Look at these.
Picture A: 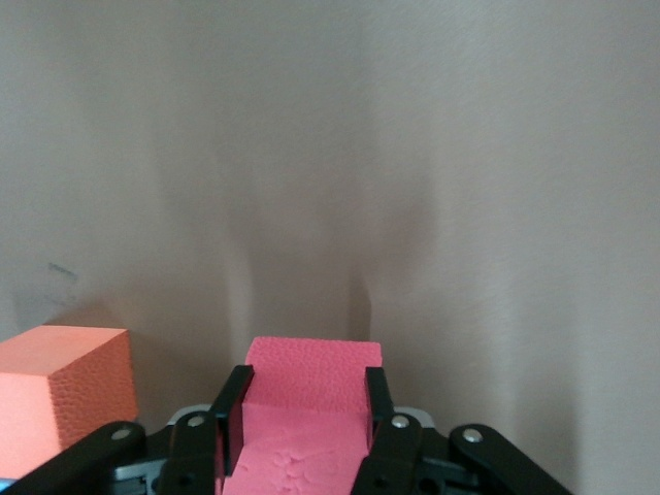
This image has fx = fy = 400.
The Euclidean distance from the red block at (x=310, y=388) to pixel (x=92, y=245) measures 17.2 cm.
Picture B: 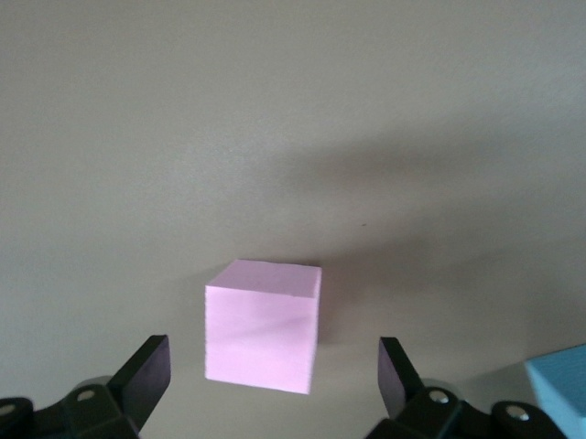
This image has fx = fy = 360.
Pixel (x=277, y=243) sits 25.6 cm from the camera.
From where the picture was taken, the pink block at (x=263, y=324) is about 20.2 cm away.
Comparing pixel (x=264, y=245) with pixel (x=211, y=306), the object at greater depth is pixel (x=264, y=245).
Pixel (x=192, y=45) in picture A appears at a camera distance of 20.7 cm.
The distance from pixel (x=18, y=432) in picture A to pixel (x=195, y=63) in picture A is 20.5 cm.
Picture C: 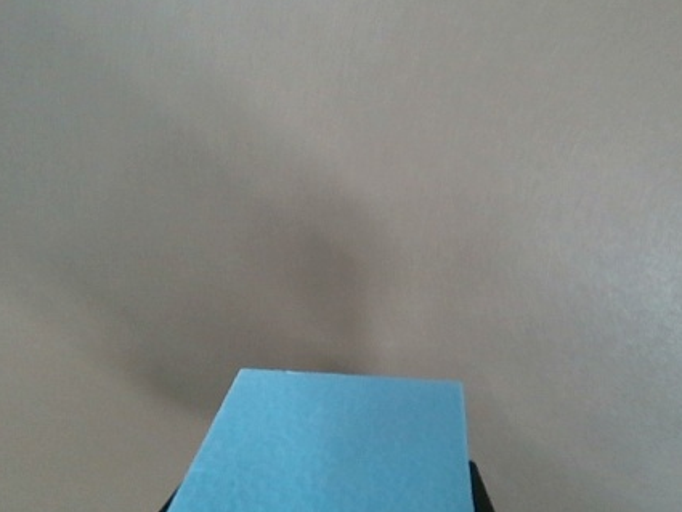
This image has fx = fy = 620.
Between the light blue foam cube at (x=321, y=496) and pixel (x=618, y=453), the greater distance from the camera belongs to pixel (x=618, y=453).
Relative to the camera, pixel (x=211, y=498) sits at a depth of 11.8 cm.
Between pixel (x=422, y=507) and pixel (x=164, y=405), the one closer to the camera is pixel (x=422, y=507).
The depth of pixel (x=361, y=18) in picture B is 22.7 cm.
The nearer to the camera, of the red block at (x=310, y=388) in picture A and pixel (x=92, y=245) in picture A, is the red block at (x=310, y=388) in picture A.
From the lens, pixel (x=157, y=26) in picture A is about 20.7 cm away.
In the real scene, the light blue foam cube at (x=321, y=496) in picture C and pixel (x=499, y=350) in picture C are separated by 11.8 cm, point to point.
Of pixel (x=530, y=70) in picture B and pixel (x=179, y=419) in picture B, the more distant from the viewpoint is pixel (x=179, y=419) in picture B.
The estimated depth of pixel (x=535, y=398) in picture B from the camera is 24.9 cm.
